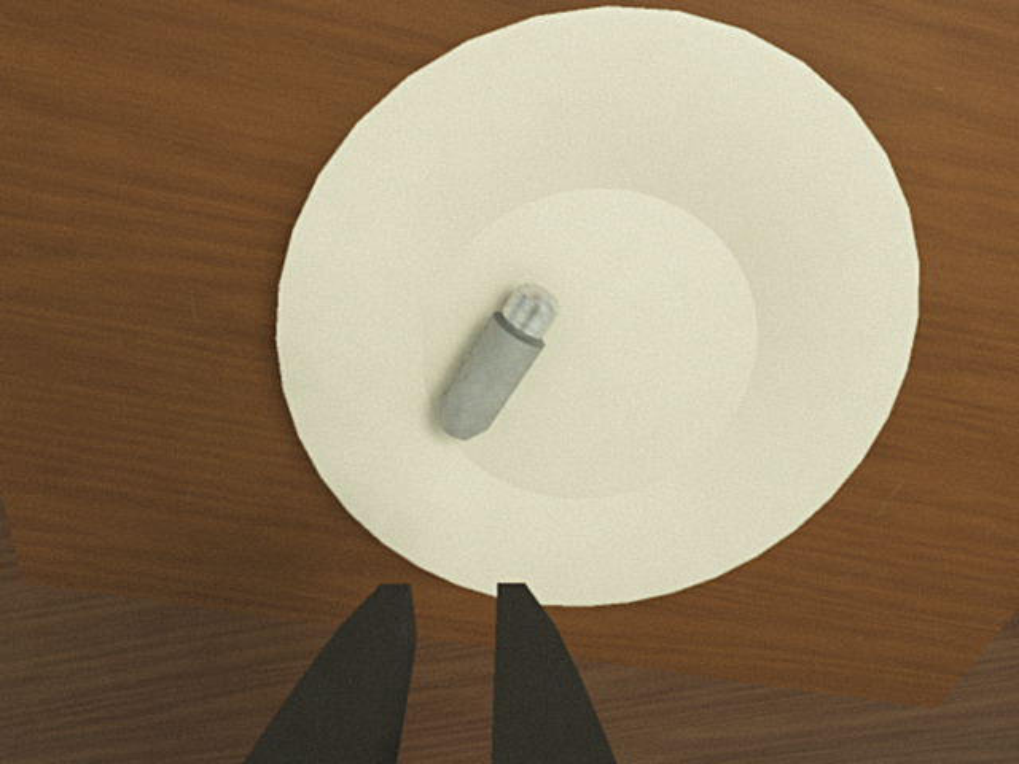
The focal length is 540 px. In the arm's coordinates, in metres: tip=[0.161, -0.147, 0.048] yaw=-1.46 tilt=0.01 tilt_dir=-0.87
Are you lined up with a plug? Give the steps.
Plug: at (497, 362)
Where the gripper would land: (478, 393)
Offset right in the picture ≈ 0.006 m
Offset up in the picture ≈ 0.010 m
Picture right, in the arm's axes = (cos(yaw), sin(yaw)) = (cos(-1.46), sin(-1.46)) = (0.111, -0.994)
Picture up, in the arm's axes = (-sin(yaw), cos(yaw)) = (0.994, 0.111)
Move = offset right × picture right + offset up × picture up = 0.006 × (0.111, -0.994) + 0.010 × (0.994, 0.111) = (0.011, -0.005) m
Target = tip + move = (0.161, -0.147) + (0.011, -0.005) = (0.172, -0.152) m
Length of the move = √(0.011² + (-0.005)²) = 0.012 m
Lined up (within 0.02 m)? 0.012 < 0.02, so yes
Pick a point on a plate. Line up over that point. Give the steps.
Plate: at (663, 277)
Where the gripper would land: (478, 393)
Offset right in the picture ≈ 0.059 m
Offset up in the picture ≈ 0.031 m
Picture right, in the arm's axes = (cos(yaw), sin(yaw)) = (cos(-1.46), sin(-1.46)) = (0.111, -0.994)
Picture up, in the arm's axes = (-sin(yaw), cos(yaw)) = (0.994, 0.111)
Move = offset right × picture right + offset up × picture up = 0.059 × (0.111, -0.994) + 0.031 × (0.994, 0.111) = (0.037, -0.055) m
Target = tip + move = (0.161, -0.147) + (0.037, -0.055) = (0.198, -0.202) m
Length of the move = √(0.037² + (-0.055)²) = 0.066 m
Lined up already (within 0.02 m)? 0.066 ≥ 0.02, so no
